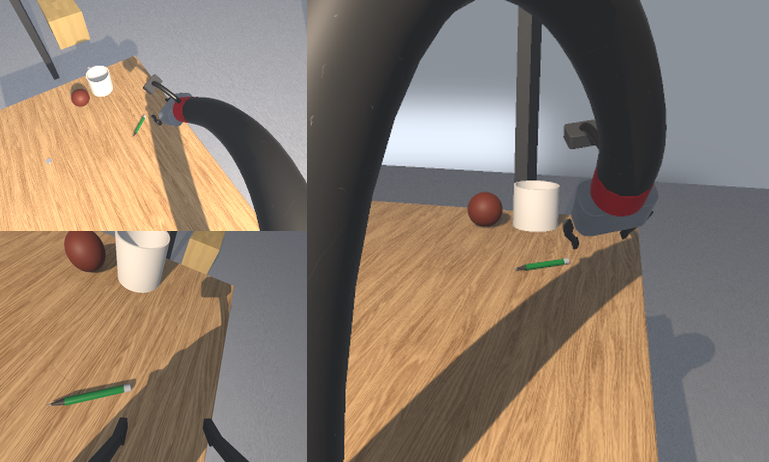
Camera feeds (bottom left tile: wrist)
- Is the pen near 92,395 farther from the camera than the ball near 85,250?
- No
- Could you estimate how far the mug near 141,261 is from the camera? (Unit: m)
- 0.22 metres
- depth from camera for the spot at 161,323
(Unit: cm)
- 25 centimetres
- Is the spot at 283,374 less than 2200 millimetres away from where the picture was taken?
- Yes
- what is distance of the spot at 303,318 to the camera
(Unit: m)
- 1.50 metres
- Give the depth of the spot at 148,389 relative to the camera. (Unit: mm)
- 195 millimetres
